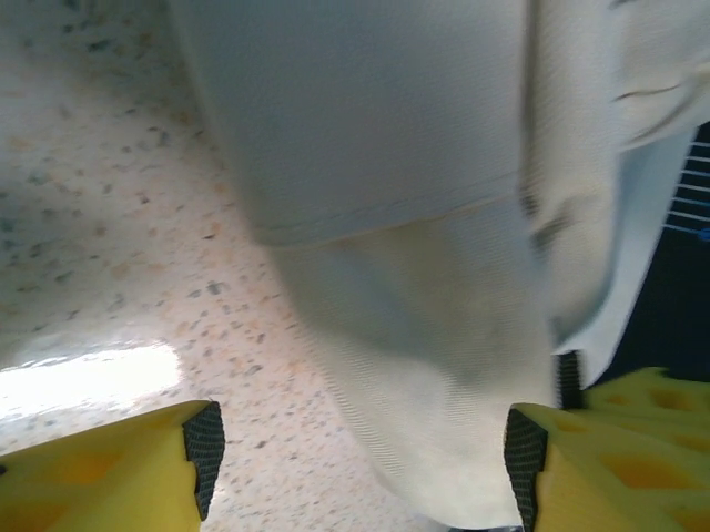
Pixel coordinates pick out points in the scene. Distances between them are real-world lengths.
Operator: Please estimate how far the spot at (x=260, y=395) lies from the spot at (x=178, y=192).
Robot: about 0.082 meters
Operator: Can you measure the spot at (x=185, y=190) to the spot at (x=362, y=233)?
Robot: about 0.054 meters
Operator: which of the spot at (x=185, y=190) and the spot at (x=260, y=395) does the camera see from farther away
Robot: the spot at (x=260, y=395)
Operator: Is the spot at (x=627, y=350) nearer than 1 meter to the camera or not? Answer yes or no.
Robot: yes
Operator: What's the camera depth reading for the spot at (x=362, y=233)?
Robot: about 0.086 meters
